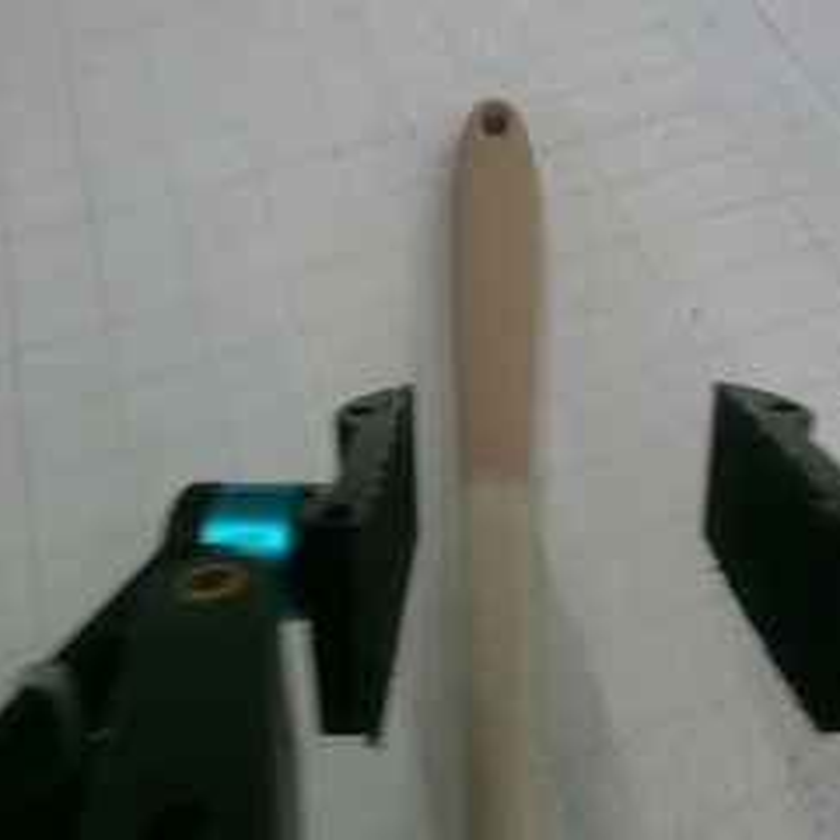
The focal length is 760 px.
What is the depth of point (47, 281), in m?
0.204
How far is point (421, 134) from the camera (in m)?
0.227
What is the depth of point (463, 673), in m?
0.157
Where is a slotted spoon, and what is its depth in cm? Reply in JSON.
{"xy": [498, 400], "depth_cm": 17.4}
